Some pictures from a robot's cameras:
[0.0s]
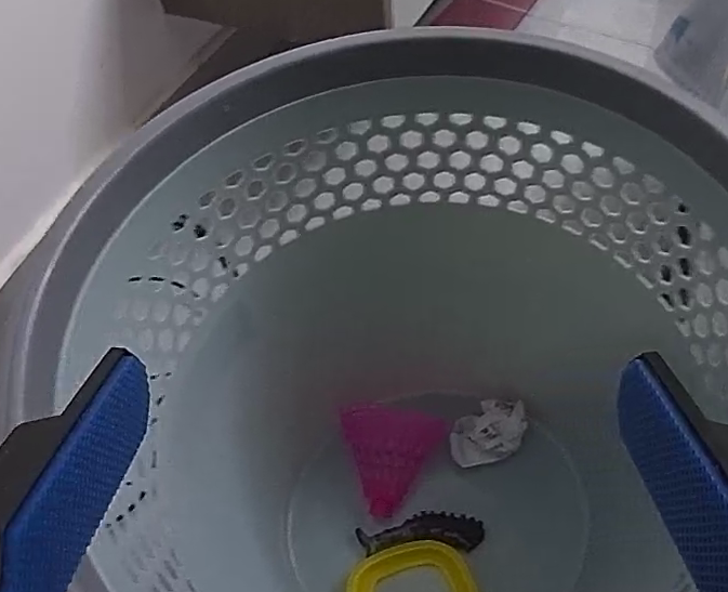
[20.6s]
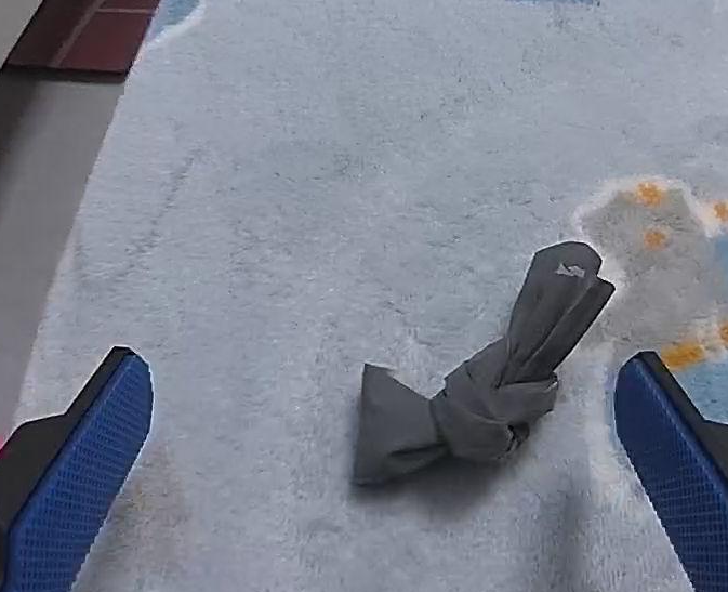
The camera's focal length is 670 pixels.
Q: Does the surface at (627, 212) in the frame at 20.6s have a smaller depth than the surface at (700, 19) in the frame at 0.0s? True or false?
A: true
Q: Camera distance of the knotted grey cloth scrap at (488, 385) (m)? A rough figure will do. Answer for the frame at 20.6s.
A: roughly 0.13 metres
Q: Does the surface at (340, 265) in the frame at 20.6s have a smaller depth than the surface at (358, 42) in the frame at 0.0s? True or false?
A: true
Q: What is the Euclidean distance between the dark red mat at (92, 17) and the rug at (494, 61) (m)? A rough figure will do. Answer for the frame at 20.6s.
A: roughly 0.88 metres
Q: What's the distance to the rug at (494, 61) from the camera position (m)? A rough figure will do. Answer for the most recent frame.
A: roughly 0.19 metres
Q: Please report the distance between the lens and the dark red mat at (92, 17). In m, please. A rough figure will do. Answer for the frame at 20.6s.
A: roughly 0.87 metres
